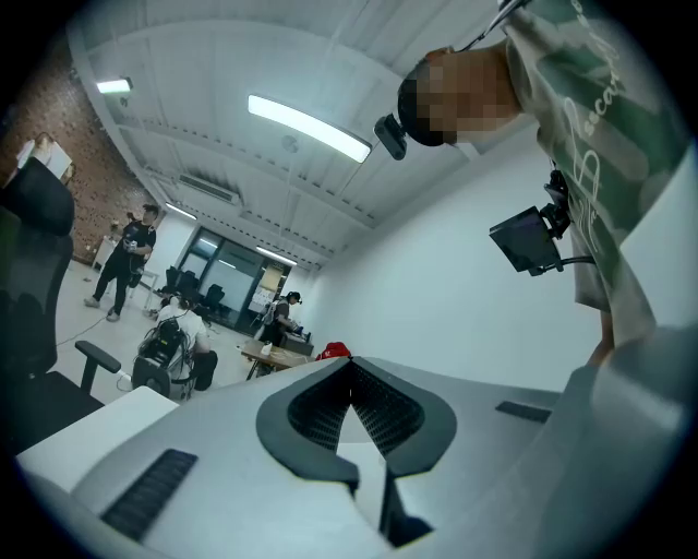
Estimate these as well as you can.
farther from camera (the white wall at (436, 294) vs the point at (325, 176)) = point at (325, 176)
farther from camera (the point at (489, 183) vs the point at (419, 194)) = point at (419, 194)
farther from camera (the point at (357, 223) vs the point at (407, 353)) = point at (357, 223)
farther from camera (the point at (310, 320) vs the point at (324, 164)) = point at (310, 320)
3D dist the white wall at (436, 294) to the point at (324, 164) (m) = 2.04
